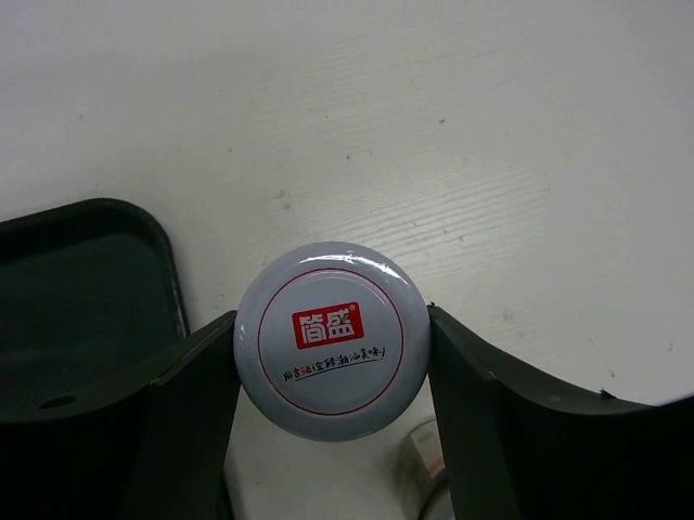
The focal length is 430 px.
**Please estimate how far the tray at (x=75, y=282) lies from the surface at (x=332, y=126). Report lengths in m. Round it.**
Roughly 0.17 meters.

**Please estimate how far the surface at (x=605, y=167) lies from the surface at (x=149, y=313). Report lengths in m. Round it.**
Roughly 0.28 meters.

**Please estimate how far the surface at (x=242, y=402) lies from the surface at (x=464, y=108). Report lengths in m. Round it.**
Roughly 0.21 meters.

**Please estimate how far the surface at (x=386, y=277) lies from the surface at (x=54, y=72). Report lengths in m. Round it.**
Roughly 0.26 meters.

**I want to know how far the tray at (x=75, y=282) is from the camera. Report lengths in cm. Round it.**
Roughly 24 centimeters.

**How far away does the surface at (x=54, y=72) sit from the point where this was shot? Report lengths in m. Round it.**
Roughly 0.26 meters.

